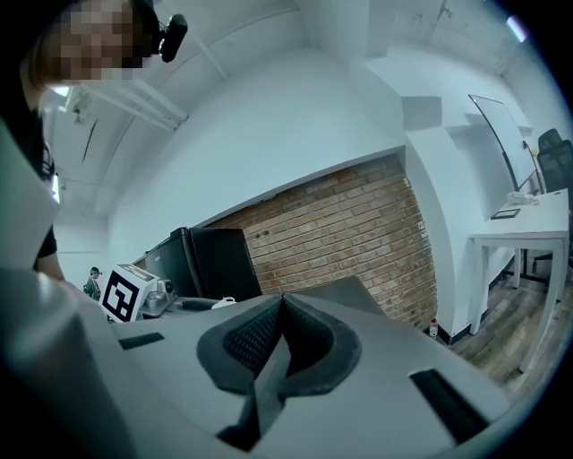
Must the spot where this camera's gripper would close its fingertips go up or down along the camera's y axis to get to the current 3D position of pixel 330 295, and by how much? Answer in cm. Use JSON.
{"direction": "down", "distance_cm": 30.5}

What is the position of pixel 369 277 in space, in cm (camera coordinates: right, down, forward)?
(53.2, 32.6, 75.7)

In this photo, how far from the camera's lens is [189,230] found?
1.390 feet

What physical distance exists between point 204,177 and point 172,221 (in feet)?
1.80

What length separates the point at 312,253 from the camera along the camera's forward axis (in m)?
0.86

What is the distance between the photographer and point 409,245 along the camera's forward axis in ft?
2.29

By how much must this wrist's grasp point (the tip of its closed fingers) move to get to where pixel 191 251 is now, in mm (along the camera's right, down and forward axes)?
(-321, 33, 301)

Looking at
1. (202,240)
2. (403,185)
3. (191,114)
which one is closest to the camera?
(202,240)

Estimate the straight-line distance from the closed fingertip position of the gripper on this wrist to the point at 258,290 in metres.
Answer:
0.67

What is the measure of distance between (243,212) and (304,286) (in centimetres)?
69.6

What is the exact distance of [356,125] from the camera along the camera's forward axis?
0.69 meters

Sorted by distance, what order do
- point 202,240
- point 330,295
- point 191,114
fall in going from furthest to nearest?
point 191,114 > point 330,295 > point 202,240

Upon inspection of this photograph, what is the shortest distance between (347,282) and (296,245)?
1.292 ft

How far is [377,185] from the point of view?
30.54 inches

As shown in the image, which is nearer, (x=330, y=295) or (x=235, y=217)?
(x=330, y=295)

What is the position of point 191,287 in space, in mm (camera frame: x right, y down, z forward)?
(-323, 207, 383)

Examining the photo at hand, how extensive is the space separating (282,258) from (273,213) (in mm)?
318

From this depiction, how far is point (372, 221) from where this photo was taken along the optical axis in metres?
0.78

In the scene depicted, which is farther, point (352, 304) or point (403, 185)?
point (403, 185)

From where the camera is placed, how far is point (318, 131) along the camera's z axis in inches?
29.67

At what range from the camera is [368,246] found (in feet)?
2.54

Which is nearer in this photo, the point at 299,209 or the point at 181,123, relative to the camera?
the point at 299,209

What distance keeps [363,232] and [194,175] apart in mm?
1388

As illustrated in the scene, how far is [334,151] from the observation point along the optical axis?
0.72m

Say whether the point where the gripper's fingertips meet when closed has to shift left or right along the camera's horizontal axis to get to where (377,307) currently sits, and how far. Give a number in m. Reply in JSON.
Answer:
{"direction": "right", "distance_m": 0.341}

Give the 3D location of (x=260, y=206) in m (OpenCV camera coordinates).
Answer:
(-0.183, -0.146, 0.972)

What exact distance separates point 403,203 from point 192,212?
5.152ft
